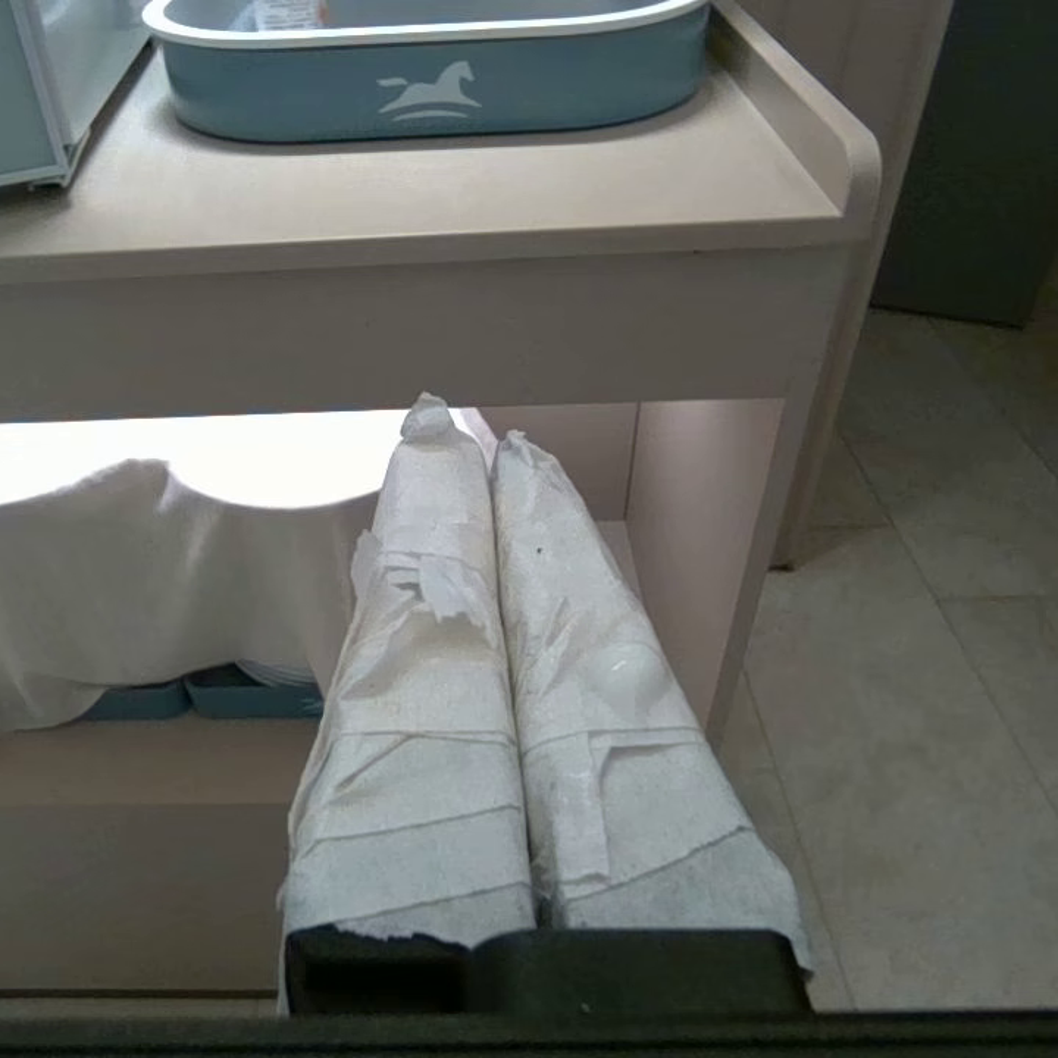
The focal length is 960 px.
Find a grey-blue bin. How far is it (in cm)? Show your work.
Position in the image: (422, 68)
Edges: (168, 71), (704, 71)
Apparent span = 704 − 168 = 536 px
True span ≈ 31.4 cm
Distance from the camera = focal length × true span / apparent span = 960 × 31.4 / 536 = 56.2 cm
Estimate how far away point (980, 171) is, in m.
1.782
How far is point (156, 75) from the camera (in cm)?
64.7
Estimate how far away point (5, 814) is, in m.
0.817
